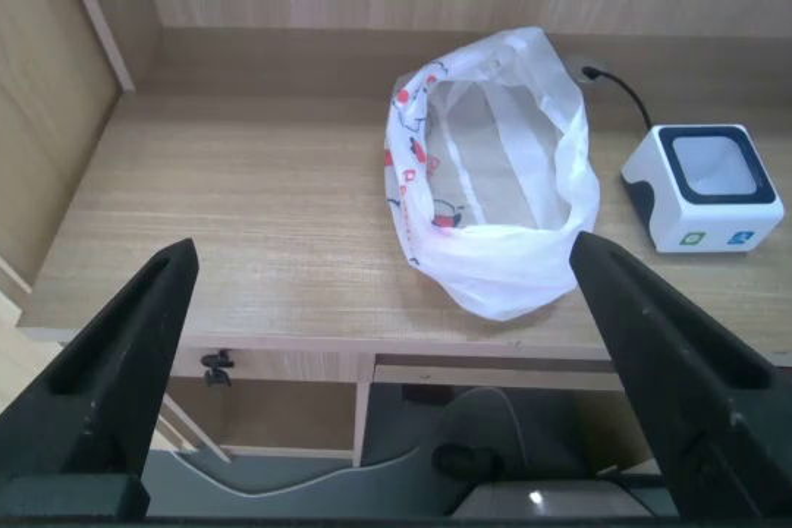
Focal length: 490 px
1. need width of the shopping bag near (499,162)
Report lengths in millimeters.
~210 millimeters
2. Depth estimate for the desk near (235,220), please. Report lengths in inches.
~19.1 inches
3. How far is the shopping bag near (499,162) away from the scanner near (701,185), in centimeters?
~18.3 centimeters
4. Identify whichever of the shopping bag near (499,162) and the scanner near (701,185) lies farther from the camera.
the shopping bag
